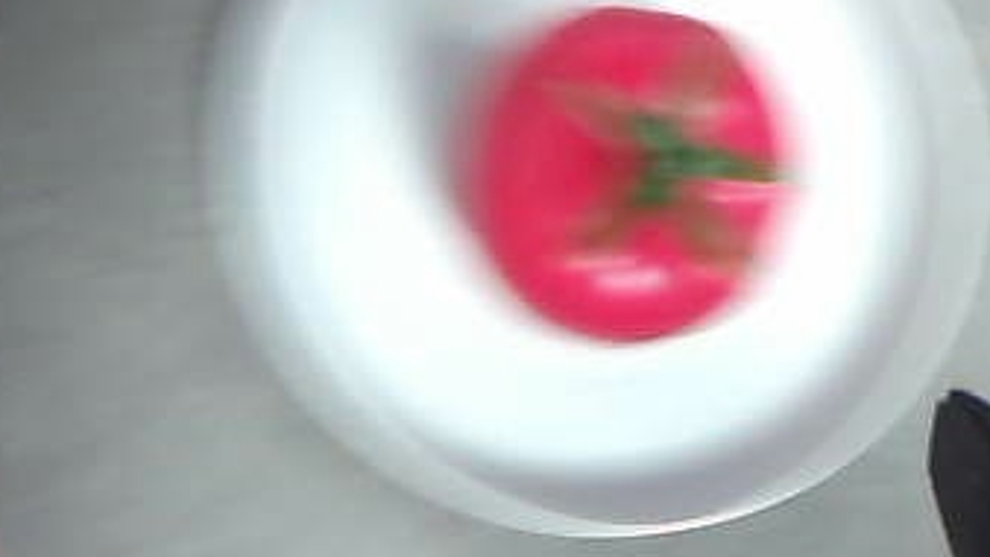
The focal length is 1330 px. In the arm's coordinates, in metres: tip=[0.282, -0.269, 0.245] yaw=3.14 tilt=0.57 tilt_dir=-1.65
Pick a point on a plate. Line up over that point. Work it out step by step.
Plate: pixel (341, 294)
Going straight down, the gripper lands at: (410, 415)
Error right in the picture: about -0.017 m
Error up in the picture: about 0.030 m
Picture right, in the arm's axes = (cos(yaw), sin(yaw)) = (cos(3.14), sin(3.14)) = (-1.000, 0.002)
Picture up, in the arm's axes = (-sin(yaw), cos(yaw)) = (-0.002, -1.000)
Move = error right * picture right + error up * picture up = -0.017 * (-1.000, 0.002) + 0.030 * (-0.002, -1.000) = (0.017, -0.030) m
Target = tip + move = (0.282, -0.269) + (0.017, -0.030) = (0.299, -0.299) m
Length of the move = sqrt(0.017^2 + (-0.030)^2) = 0.034 m
Lined up to begin with (within 0.02 m)? 0.034 >= 0.02, so no
